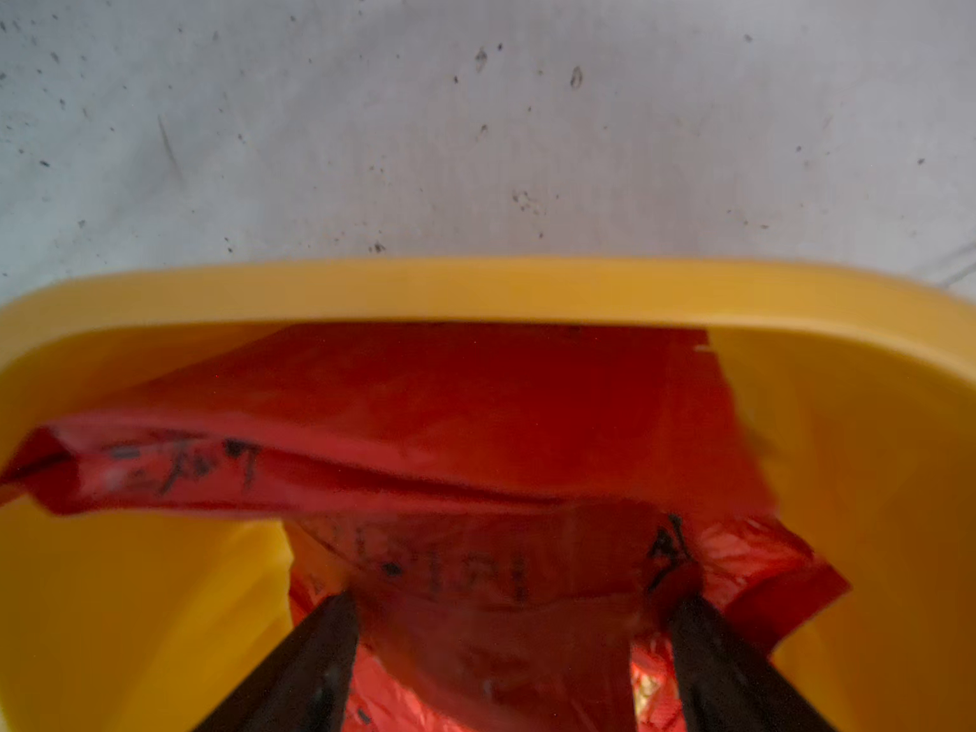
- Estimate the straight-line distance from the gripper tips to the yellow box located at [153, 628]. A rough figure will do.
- 8 cm
